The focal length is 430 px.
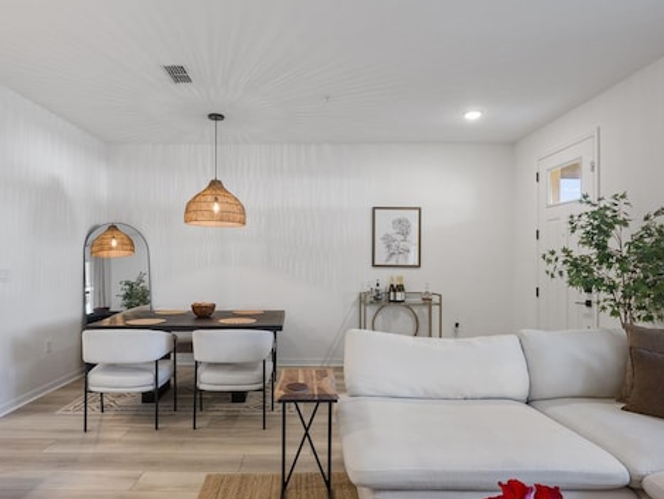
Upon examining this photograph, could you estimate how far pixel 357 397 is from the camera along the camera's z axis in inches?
98.6

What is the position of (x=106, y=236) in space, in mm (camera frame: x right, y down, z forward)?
(-2514, -146, 4639)

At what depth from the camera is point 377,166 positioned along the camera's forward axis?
217 inches

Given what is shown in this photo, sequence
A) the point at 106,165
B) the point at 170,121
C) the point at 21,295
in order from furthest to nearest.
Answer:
the point at 106,165
the point at 170,121
the point at 21,295

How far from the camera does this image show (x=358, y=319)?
5.40m

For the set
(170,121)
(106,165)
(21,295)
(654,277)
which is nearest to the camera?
(654,277)

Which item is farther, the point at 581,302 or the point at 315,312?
the point at 315,312

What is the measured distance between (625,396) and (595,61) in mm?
2368

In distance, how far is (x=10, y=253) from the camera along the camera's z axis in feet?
11.6

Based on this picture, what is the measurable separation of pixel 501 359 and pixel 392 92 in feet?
7.91

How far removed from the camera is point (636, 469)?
5.85 feet

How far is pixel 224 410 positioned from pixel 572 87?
4.03 m

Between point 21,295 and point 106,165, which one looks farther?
point 106,165

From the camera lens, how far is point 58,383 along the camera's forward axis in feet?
13.7

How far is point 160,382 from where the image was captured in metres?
3.29

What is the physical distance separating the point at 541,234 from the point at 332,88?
9.40ft

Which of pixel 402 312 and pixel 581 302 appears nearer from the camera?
pixel 581 302

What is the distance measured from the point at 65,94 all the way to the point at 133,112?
24.8 inches

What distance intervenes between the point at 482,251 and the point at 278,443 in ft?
12.1

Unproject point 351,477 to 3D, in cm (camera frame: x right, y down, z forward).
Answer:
(8, 94, 175)

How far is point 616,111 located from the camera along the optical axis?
3.71 m

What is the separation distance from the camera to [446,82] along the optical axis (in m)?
3.63

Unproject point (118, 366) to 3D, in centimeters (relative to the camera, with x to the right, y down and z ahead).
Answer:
(-173, 95, 333)
